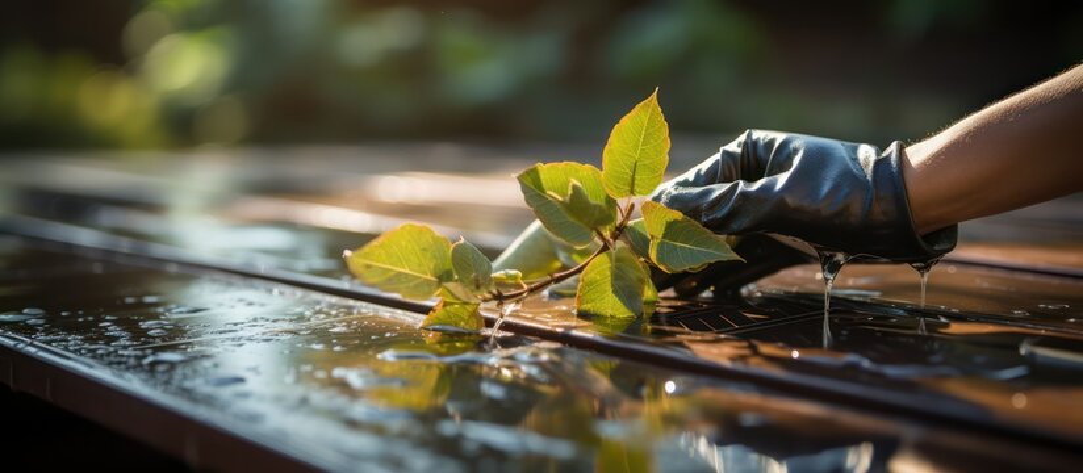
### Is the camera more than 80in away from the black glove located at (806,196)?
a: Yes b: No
b

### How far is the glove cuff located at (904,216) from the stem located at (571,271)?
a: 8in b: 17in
a

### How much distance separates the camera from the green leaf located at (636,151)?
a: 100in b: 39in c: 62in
b

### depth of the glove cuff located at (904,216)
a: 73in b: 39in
b

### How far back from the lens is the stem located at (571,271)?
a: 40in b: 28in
a

